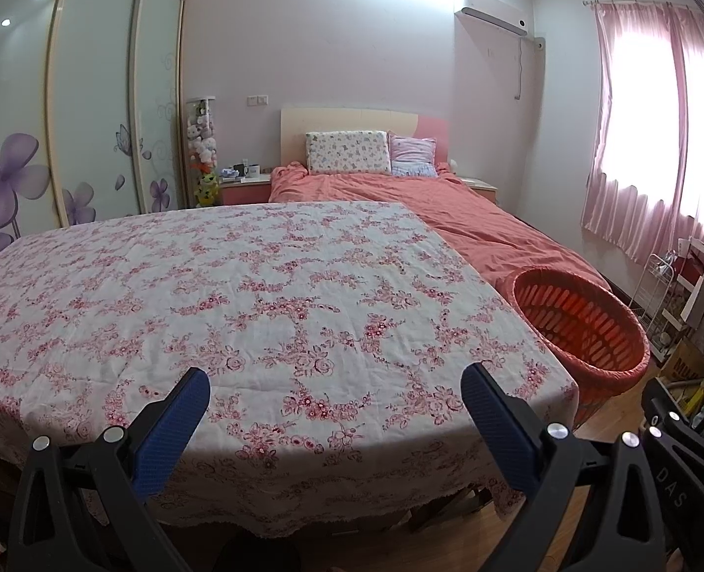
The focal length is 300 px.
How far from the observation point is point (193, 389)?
0.316ft

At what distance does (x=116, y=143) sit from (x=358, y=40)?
2078 mm

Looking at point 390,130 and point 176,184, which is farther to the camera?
point 390,130

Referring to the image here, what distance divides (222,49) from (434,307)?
2.738 m

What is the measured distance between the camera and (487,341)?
29.2cm

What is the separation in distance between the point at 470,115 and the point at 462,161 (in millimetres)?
504

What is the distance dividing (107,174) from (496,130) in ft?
10.887

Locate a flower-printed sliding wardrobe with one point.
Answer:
[66,108]

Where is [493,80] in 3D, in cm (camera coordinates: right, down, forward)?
(146.3, -206.7, 232.7)

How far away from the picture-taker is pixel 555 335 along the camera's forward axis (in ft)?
1.663

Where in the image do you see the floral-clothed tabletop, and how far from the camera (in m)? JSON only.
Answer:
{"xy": [239, 306], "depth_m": 0.318}

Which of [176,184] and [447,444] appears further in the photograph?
[176,184]

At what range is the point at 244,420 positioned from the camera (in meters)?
0.197

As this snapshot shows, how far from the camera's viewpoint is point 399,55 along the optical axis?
2.112 metres

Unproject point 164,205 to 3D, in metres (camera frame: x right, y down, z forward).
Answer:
(-1.397, -0.600, 1.907)

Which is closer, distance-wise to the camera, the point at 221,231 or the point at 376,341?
the point at 376,341

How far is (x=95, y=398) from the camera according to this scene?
178mm

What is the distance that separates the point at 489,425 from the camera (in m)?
0.089

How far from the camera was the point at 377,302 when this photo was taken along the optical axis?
34.4 cm
